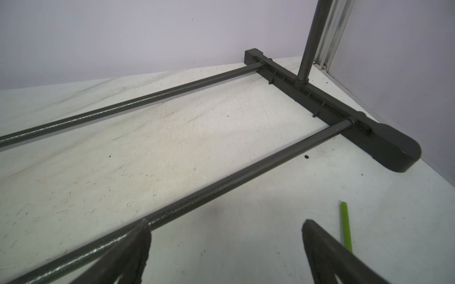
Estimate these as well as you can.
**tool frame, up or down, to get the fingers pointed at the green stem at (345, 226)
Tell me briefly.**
Shift down.

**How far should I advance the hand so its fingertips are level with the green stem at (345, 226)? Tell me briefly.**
1.2 inches forward.

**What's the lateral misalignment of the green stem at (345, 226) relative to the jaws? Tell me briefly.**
For the green stem at (345, 226): 4.1 inches right.

